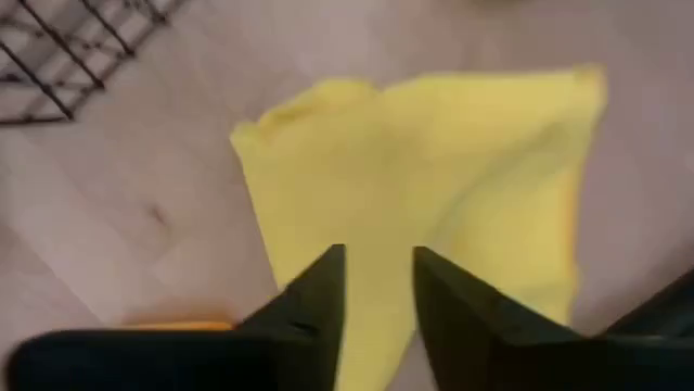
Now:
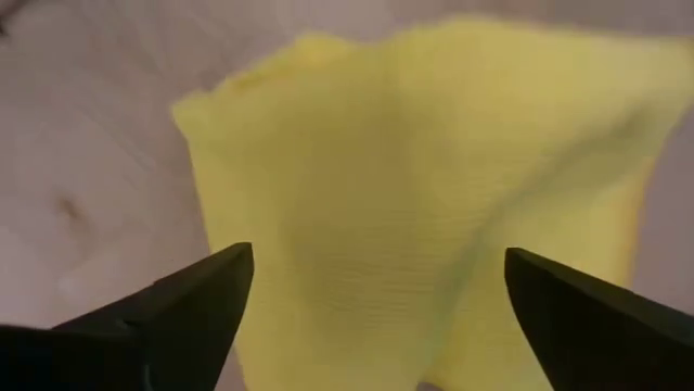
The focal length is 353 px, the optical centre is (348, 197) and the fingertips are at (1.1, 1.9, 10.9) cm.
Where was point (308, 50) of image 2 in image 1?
[325, 94]
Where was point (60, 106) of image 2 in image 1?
[147, 138]
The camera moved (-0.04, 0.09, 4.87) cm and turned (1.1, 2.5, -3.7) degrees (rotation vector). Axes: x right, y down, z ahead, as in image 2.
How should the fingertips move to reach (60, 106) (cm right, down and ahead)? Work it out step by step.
Match in image 1: (147, 138)
Lens distortion: small
Corrected for the turn = (147, 138) rotated by (-1.1, -2.5, 3.7) degrees = (131, 130)
Disparity in x = 131 - 60 = 71 px
Pixels from centre = 131 - 348 = -217 px
Depth = (focal length · move right - pixels from centre · move ahead) / disparity = (353 · (-0.04) - (-217) · 4.87) / 71 = (-14.12 - (-1056.79)) / 71 = 1042.67 / 71 = 14.7 cm
Right of the camera ≈ -12.2 cm
Down from the camera ≈ -3.8 cm
From the fingertips = (right, down, depth) - fingertips = (-12.2, -3.8, 14.7) - (1.1, 1.9, 10.9) = (-13.3, -5.7, 3.8) cm
Would closing now pinch that exact spot? no
